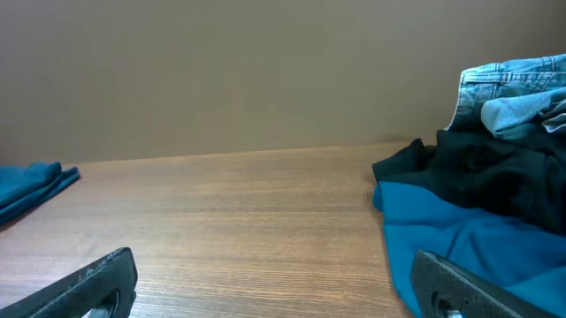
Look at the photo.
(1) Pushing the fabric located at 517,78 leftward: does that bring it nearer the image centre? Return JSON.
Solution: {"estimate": "yes"}
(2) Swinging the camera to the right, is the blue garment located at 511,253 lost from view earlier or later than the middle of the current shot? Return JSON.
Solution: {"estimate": "later"}
